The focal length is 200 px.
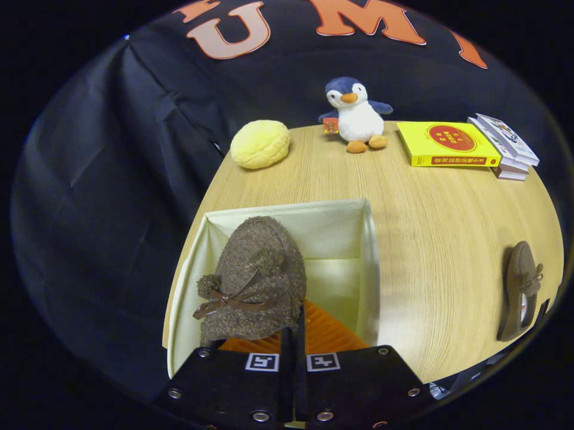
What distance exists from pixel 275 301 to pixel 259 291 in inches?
0.48

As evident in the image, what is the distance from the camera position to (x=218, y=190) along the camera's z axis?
0.517 m

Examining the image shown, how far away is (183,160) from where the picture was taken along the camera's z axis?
2.527 feet

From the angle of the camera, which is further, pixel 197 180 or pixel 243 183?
pixel 197 180

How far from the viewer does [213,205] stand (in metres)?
0.488

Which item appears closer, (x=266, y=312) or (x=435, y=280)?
(x=266, y=312)

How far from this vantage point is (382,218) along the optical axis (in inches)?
12.95

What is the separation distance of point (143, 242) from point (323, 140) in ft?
2.531

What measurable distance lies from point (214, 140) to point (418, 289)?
3.223 feet

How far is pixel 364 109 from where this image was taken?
37.1cm

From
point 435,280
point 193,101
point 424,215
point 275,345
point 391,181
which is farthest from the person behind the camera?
point 193,101

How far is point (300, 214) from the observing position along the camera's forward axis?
18.8 cm

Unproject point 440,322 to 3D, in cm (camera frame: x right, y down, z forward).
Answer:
(23.5, 18.5, 18.2)

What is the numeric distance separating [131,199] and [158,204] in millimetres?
139

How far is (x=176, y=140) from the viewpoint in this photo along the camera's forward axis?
27.71 inches

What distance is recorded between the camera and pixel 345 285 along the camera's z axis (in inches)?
9.90

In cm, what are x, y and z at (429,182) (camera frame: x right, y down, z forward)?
(30.4, -8.5, 33.7)

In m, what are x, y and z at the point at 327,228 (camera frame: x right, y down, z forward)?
(0.043, 0.016, 0.204)

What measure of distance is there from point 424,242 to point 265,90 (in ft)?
2.379

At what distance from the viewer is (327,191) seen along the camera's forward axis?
1.329 feet

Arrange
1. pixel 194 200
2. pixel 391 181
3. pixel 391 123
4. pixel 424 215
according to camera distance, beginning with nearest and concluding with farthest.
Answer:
pixel 424 215 < pixel 391 181 < pixel 391 123 < pixel 194 200

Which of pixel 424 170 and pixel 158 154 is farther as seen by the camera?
pixel 158 154

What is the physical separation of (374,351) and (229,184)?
523 millimetres
